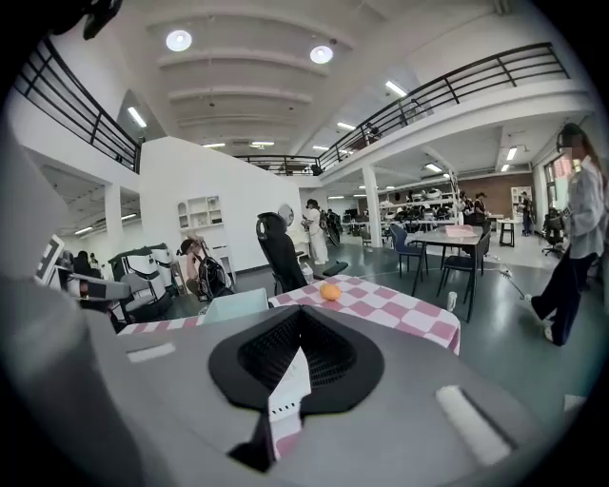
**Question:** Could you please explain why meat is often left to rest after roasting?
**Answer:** Resting helps the meat keep more of its juices when it is carved.

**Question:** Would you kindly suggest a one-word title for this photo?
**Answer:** Workspace

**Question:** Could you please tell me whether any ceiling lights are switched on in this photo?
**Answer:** Yes, several ceiling lights are on.

**Question:** Please report how much more distance separates the camera from the spot at 265,127 than from the spot at 253,176. Answer in a sentence.
**Answer:** With the spot at 253,176 set to zero depth, the spot at 265,127 sits at 3.04 m.

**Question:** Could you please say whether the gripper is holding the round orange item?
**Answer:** No, the round orange item is resting on the checkered cloth, away from the gripper.

